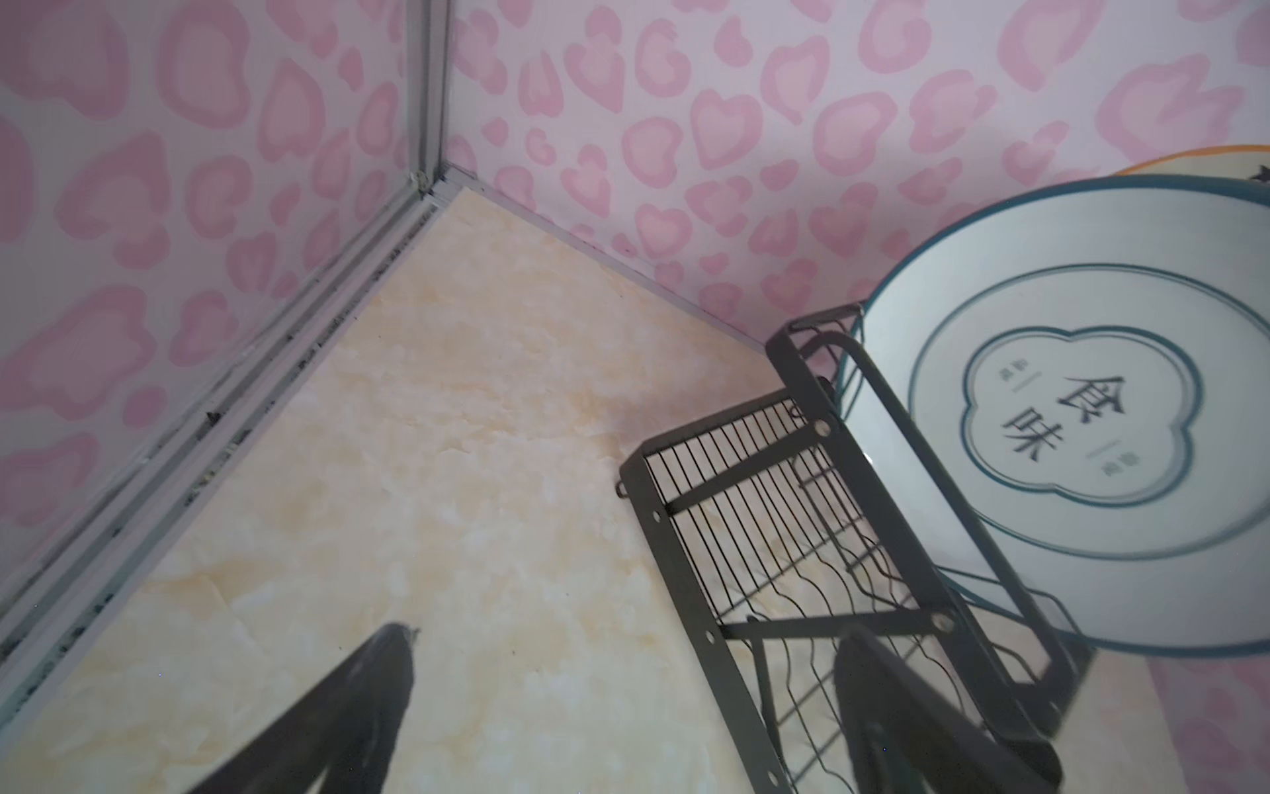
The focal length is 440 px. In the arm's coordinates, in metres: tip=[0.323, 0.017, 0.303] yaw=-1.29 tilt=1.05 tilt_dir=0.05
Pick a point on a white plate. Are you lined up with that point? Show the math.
White plate: at (1069, 345)
Where the gripper would land if lowered straight down: (461, 674)
Offset right in the picture ≈ 0.241 m
Offset up in the picture ≈ 0.130 m
Picture right, in the arm's axes = (cos(yaw), sin(yaw)) = (cos(-1.29), sin(-1.29)) = (0.277, -0.961)
Picture up, in the arm's axes = (-sin(yaw), cos(yaw)) = (0.961, 0.277)
Move = offset right × picture right + offset up × picture up = 0.241 × (0.277, -0.961) + 0.130 × (0.961, 0.277) = (0.192, -0.196) m
New position = tip + move = (0.323, 0.017) + (0.192, -0.196) = (0.515, -0.179) m
Length of the move = √(0.192² + (-0.196)²) = 0.274 m
Lined up (within 0.02 m)? 0.274 ≥ 0.02, so no
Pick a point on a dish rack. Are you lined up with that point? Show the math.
Dish rack: at (782, 538)
Where the gripper would land if lowered straight down: (461, 674)
Offset right in the picture ≈ 0.313 m
Offset up in the picture ≈ 0.119 m
Picture right, in the arm's axes = (cos(yaw), sin(yaw)) = (cos(-1.29), sin(-1.29)) = (0.277, -0.961)
Picture up, in the arm's axes = (-sin(yaw), cos(yaw)) = (0.961, 0.277)
Move = offset right × picture right + offset up × picture up = 0.313 × (0.277, -0.961) + 0.119 × (0.961, 0.277) = (0.201, -0.268) m
New position = tip + move = (0.323, 0.017) + (0.201, -0.268) = (0.524, -0.251) m
Length of the move = √(0.201² + (-0.268)²) = 0.335 m
Lined up (within 0.02 m)? 0.335 ≥ 0.02, so no
